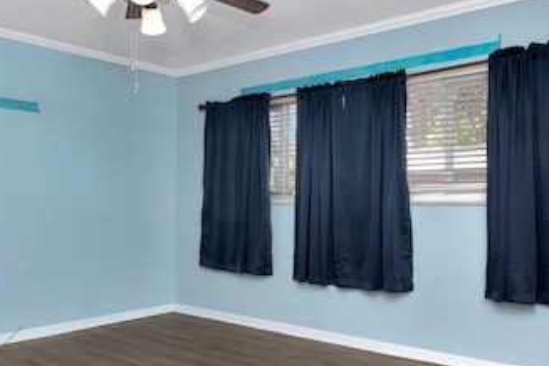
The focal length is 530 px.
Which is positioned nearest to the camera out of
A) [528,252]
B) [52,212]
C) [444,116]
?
[528,252]

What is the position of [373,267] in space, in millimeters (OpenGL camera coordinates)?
(739, -631, -3827)

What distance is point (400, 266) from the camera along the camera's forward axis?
369 cm

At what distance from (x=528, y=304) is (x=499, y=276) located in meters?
0.24

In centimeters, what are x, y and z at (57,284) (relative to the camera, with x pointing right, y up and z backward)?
(-181, -87, -457)

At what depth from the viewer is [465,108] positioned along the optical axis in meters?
3.54

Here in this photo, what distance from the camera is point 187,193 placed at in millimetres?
5405

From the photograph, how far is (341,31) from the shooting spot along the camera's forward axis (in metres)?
4.21

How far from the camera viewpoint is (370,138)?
3.92 meters

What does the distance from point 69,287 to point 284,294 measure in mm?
1849

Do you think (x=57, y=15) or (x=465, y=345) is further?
(x=57, y=15)

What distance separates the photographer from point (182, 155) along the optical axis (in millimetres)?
5476

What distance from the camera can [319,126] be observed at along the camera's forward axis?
425cm

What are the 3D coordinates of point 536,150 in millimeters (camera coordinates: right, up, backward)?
(1600, 197, -3142)

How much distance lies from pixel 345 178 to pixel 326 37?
116cm

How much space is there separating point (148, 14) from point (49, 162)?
2411 mm

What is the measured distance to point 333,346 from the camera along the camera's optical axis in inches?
159

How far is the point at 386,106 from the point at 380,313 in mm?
1525

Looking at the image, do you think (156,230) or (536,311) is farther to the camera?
(156,230)

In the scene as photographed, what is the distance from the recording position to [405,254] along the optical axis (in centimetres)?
369

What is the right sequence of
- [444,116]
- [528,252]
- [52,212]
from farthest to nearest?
[52,212] → [444,116] → [528,252]

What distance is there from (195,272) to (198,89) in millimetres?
1798
